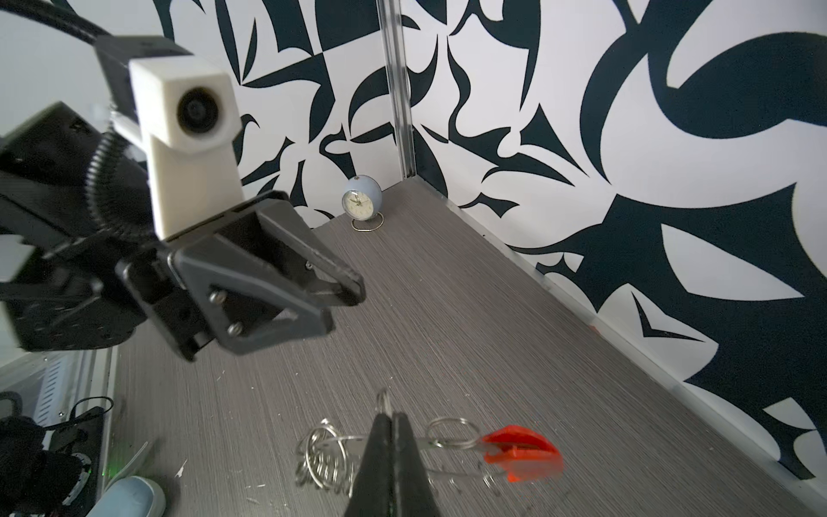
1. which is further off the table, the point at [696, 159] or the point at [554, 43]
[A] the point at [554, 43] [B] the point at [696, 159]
A
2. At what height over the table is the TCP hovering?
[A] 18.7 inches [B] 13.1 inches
B
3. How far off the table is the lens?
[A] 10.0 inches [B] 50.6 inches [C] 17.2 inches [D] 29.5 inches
C
